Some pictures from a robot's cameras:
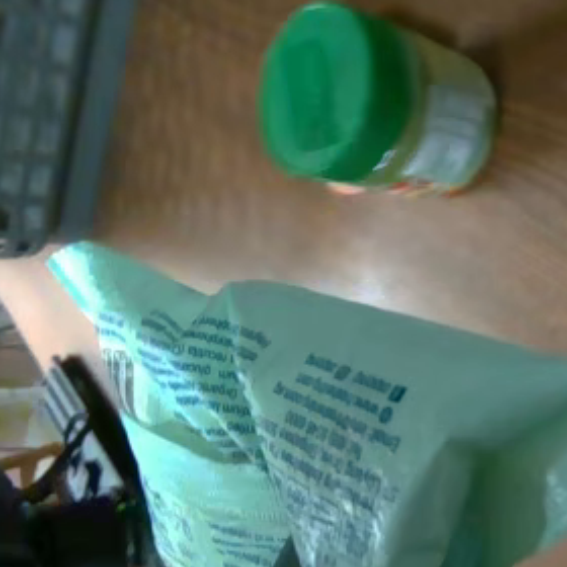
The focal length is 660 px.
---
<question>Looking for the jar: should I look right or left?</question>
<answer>Right</answer>
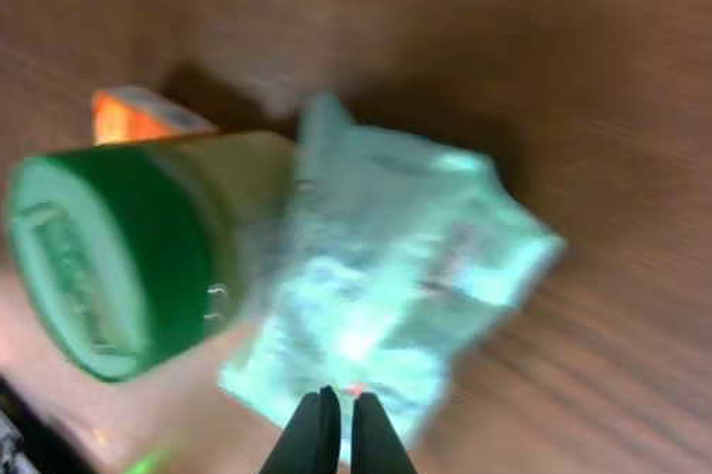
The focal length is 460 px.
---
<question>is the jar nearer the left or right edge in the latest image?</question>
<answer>Left</answer>
